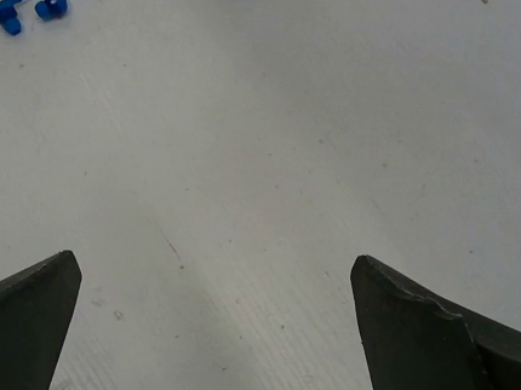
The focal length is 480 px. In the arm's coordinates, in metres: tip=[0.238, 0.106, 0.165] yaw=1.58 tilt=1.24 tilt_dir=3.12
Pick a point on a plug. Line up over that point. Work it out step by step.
Plug: at (44, 10)
Where the gripper would land: (197, 325)
Error right in the picture ~ -0.119 m
Error up in the picture ~ 0.219 m
Picture right, in the arm's axes = (cos(yaw), sin(yaw)) = (cos(1.58), sin(1.58)) = (-0.009, 1.000)
Picture up, in the arm's axes = (-sin(yaw), cos(yaw)) = (-1.000, -0.009)
Move = error right * picture right + error up * picture up = -0.119 * (-0.009, 1.000) + 0.219 * (-1.000, -0.009) = (-0.218, -0.121) m
Goal = tip + move = (0.238, 0.106) + (-0.218, -0.121) = (0.020, -0.015) m
Length of the move = sqrt((-0.218)**2 + (-0.121)**2) = 0.249 m
Already lined up (within 0.02 m)? 0.249 >= 0.02, so no
